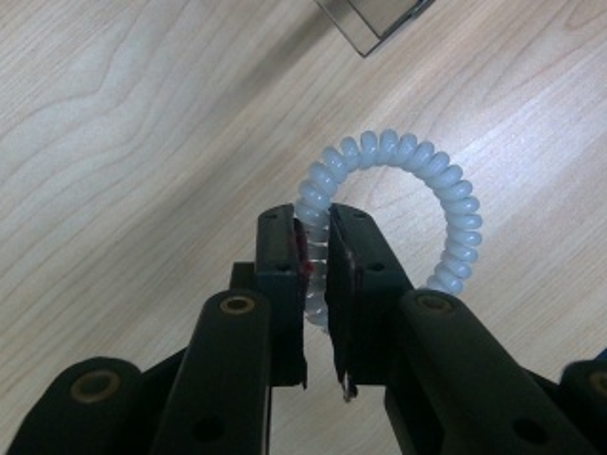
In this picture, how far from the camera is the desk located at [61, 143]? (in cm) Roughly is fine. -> 17 cm
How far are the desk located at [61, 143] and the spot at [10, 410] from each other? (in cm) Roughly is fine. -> 12 cm
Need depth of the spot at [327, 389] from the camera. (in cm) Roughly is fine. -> 19 cm
